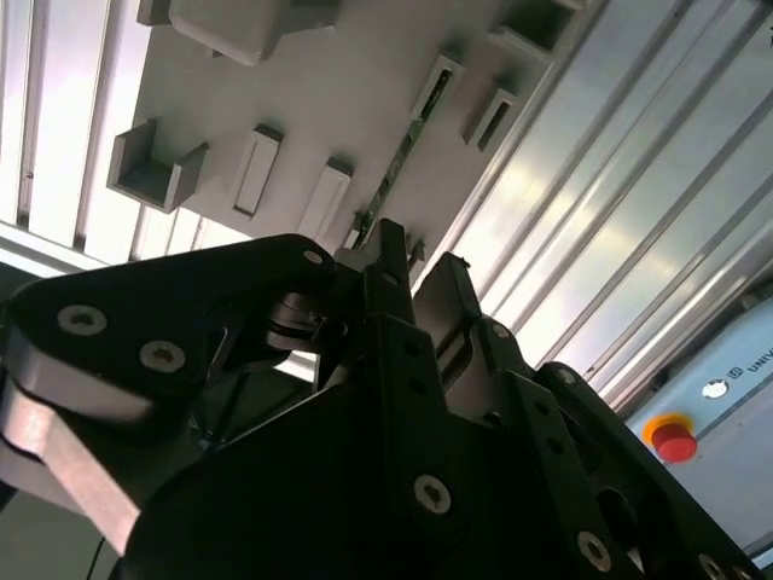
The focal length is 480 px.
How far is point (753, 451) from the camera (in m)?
0.381
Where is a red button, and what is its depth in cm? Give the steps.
Pixel: (674, 446)
Edge pixels: (661, 426), (687, 460)
Size in pixels = √((687 − 661)² + (460 − 426)²) = 43 px
Actual size ≈ 3.0 cm
Depth = focal length × actual size ÷ size in pixels = 480 × 3.0 ÷ 43 = 33.5 cm
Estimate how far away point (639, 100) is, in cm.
27.8
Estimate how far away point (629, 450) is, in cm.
10.1
